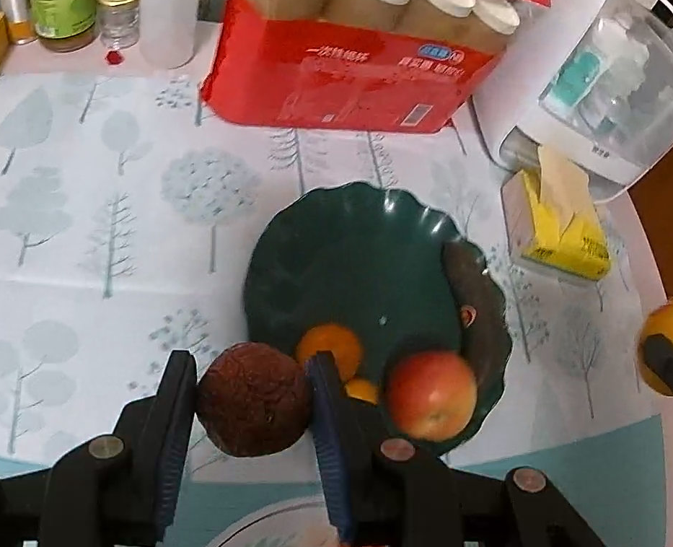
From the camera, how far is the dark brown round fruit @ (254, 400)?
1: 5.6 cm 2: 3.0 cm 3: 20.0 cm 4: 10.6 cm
4
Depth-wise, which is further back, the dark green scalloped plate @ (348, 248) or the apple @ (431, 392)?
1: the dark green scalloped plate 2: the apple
1
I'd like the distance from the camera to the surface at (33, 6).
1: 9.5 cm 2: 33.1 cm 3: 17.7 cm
2
